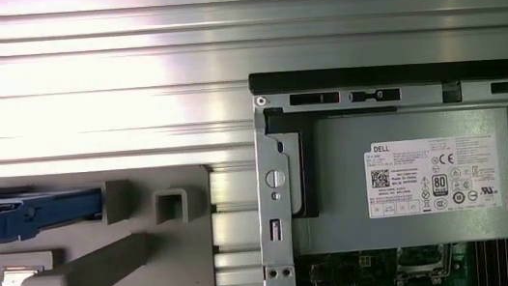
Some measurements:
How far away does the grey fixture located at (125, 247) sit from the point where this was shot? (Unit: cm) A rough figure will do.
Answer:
32 cm
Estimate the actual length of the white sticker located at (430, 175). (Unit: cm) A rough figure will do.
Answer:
8 cm
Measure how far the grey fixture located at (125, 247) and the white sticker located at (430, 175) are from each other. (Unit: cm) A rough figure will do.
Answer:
26 cm
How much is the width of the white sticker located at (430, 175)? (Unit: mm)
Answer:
42 mm
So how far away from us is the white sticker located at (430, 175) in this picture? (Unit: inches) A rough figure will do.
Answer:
9 in
